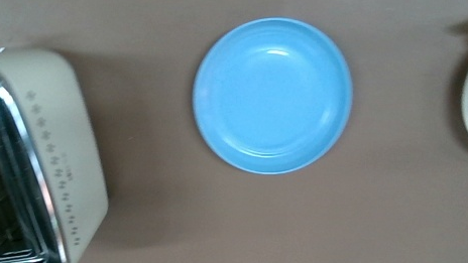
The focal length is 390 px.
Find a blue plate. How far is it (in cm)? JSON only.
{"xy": [272, 88], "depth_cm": 50.6}
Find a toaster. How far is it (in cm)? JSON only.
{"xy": [1, 113], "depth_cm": 33.6}
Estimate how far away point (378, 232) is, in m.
0.59
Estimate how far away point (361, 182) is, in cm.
56.0
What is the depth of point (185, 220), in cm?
57.5
